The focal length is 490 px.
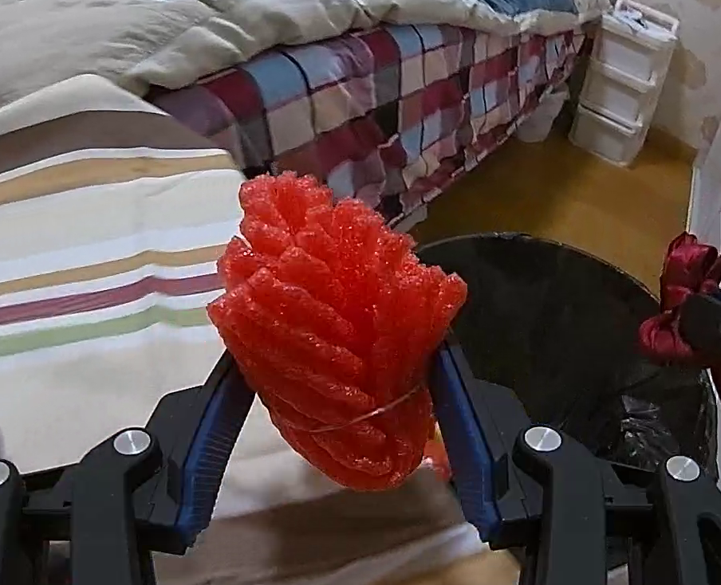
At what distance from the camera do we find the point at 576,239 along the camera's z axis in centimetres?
130.6

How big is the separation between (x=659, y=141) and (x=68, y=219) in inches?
85.67

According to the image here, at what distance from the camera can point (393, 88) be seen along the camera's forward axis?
66.9cm

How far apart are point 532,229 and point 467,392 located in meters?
1.323

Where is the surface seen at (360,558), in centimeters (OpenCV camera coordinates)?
(0.1, 8.7, 14.3)

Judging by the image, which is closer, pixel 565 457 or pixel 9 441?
pixel 565 457

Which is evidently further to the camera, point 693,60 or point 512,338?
point 693,60

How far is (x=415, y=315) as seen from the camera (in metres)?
0.105

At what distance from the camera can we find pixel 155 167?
28.6cm

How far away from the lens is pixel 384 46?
2.016 feet

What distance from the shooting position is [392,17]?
1.948 ft

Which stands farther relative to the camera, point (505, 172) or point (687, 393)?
point (505, 172)

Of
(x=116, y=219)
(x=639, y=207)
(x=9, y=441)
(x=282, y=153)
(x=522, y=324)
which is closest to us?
(x=9, y=441)

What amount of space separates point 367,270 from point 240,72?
429 millimetres

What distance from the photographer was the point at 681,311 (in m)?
0.148

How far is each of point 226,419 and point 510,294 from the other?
0.333 meters

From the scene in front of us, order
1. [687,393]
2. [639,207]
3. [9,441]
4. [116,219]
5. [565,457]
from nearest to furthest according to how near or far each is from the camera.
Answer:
[565,457]
[9,441]
[116,219]
[687,393]
[639,207]

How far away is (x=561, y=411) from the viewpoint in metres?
0.391

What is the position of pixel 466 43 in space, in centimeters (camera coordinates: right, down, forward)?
(20.1, -44.8, 79.5)

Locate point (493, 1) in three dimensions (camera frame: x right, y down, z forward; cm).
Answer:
(25.4, -52.6, 76.4)

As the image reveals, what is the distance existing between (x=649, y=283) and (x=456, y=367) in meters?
1.349

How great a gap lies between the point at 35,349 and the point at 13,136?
178mm

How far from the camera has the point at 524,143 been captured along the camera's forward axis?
5.411 ft
